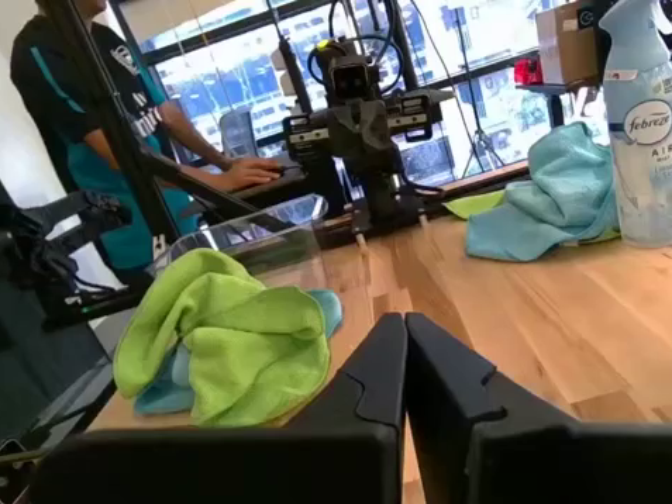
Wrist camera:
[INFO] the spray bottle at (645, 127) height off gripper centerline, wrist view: Up: 18 millimeters.
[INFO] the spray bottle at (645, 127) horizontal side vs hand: Right.
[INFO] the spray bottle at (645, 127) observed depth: 421 millimeters.
